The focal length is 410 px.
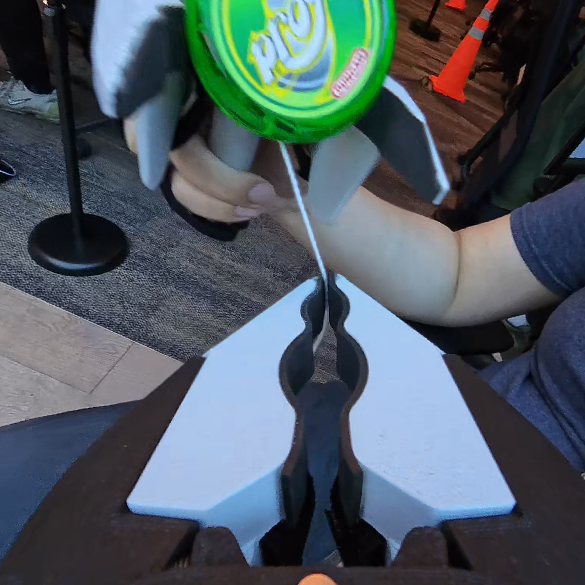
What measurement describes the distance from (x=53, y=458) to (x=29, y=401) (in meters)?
0.696

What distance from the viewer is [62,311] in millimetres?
1085

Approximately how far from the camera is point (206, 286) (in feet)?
4.170

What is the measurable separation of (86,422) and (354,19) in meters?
0.369

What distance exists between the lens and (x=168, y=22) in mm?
102

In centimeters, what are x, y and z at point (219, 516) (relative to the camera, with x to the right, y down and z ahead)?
(-1.1, 3.6, 6.4)

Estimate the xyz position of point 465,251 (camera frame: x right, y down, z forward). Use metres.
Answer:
(0.168, -0.036, 0.378)

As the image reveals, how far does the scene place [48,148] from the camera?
1517 mm

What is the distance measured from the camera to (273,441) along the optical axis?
0.074 metres

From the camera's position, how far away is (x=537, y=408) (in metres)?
0.265

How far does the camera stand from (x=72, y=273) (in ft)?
3.830

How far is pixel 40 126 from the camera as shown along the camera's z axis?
1.594 m

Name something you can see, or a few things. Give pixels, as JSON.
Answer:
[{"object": "white string", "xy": [303, 210]}, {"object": "clear green yoyo", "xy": [291, 14]}]
